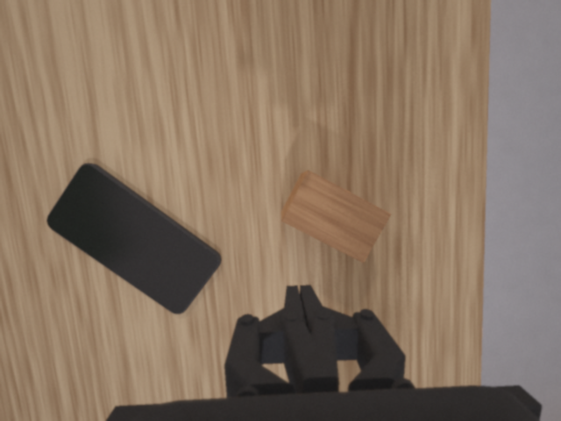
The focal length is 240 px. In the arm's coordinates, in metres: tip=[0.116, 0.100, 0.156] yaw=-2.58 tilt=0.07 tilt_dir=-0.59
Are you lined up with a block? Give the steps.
Block: at (334, 216)
Going straight down, the gripper lands at: (289, 237)
Gap right in the image ≈ 0.031 m
Gap up in the image ≈ 0.028 m
Image right, in the arm's axes = (cos(yaw), sin(yaw)) = (cos(-2.58), sin(-2.58)) = (-0.846, -0.533)
Image up, in the arm's axes = (-sin(yaw), cos(yaw)) = (0.533, -0.846)
Move = gap right × image right + gap up × image up = 0.031 × (-0.846, -0.533) + 0.028 × (0.533, -0.846) = (-0.011, -0.040) m
New position = tip + move = (0.116, 0.100) + (-0.011, -0.040) = (0.105, 0.060) m
Length of the move = √((-0.011)² + (-0.040)²) = 0.041 m
Lined up (within 0.02 m)? 0.041 ≥ 0.02, so no
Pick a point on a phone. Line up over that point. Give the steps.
Phone: at (133, 239)
Going straight down, the gripper lands at: (289, 237)
Gap right in the image ≈ -0.147 m
Gap up in the image ≈ 0.004 m
Image right, in the arm's axes = (cos(yaw), sin(yaw)) = (cos(-2.58), sin(-2.58)) = (-0.846, -0.533)
Image up, in the arm's axes = (-sin(yaw), cos(yaw)) = (0.533, -0.846)
Move = gap right × image right + gap up × image up = -0.147 × (-0.846, -0.533) + 0.004 × (0.533, -0.846) = (0.126, 0.075) m
New position = tip + move = (0.116, 0.100) + (0.126, 0.075) = (0.242, 0.175) m
Length of the move = √(0.126² + 0.075²) = 0.147 m
Lined up to begin with (within 0.02 m)? 0.147 ≥ 0.02, so no
